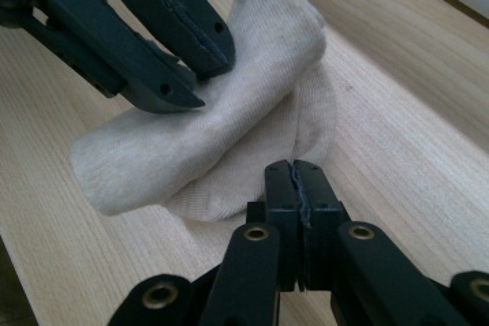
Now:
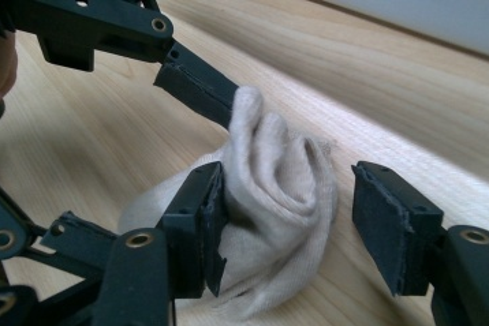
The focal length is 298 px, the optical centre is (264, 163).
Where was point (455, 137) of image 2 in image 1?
[461, 103]
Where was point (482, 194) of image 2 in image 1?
[474, 157]
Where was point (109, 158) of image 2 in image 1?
hidden
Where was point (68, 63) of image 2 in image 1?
moved
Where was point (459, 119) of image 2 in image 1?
[468, 88]
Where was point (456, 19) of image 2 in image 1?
out of view
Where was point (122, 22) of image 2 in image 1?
out of view
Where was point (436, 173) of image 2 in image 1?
[438, 133]
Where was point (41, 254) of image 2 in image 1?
on the gripper
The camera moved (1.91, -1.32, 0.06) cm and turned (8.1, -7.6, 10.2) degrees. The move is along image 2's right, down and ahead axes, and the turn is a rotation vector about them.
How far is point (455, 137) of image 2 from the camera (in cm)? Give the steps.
Match in image 1: (461, 103)
Lens distortion: small
Corrected for the turn = (461, 103) rotated by (-8.1, 7.6, -10.2) degrees = (505, 102)
Shift in x = 505 − 455 = 50 px
Pixels from centre = 505 − 264 = 241 px
Depth = (focal length × move right − pixels from centre × move ahead) ÷ shift = (298 × 1.91 − 241 × 0.06) ÷ 50 = (569.18 − 14.46) ÷ 50 = 554.72 ÷ 50 = 11.1 cm
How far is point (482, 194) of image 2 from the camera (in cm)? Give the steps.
Match in image 1: (474, 157)
Lens distortion: small
Corrected for the turn = (474, 157) rotated by (-8.1, 7.6, -10.2) degrees = (538, 156)
Shift in x = 538 − 482 = 56 px
Pixels from centre = 538 − 264 = 274 px
Depth = (focal length × move right − pixels from centre × move ahead) ÷ shift = (298 × 1.91 − 274 × 0.06) ÷ 56 = (569.18 − 16.44) ÷ 56 = 552.74 ÷ 56 = 9.9 cm
